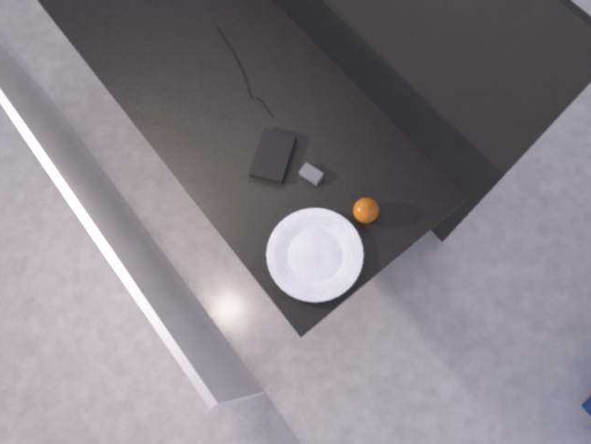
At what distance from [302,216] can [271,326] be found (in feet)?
2.838

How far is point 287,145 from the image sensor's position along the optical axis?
132.8 centimetres

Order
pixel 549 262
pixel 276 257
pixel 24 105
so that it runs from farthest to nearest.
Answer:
pixel 549 262, pixel 24 105, pixel 276 257

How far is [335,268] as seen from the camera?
122.6 centimetres

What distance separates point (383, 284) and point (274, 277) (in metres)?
0.939

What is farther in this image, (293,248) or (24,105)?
(24,105)

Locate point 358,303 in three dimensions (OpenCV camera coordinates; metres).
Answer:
(0.278, 0.359, 1.999)

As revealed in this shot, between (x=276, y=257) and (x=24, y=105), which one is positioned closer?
(x=276, y=257)

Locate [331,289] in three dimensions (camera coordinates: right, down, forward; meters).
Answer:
(0.096, 0.178, 1.197)

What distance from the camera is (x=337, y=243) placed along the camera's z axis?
1249 millimetres

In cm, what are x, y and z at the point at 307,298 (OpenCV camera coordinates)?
(3.3, 19.8, 118.8)

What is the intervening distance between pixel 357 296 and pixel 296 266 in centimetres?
84.9

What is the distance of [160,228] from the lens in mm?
2152

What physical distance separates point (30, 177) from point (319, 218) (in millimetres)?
1694

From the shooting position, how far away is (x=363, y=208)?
3.993ft

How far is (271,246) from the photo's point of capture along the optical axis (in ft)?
4.064

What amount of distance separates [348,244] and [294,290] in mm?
194

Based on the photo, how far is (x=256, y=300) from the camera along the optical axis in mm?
2024

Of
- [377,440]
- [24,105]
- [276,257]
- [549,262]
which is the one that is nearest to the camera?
[276,257]

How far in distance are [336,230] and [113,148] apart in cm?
150.5

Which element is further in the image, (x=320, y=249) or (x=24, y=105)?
(x=24, y=105)

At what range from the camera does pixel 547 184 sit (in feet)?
7.034

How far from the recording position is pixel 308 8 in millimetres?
1750
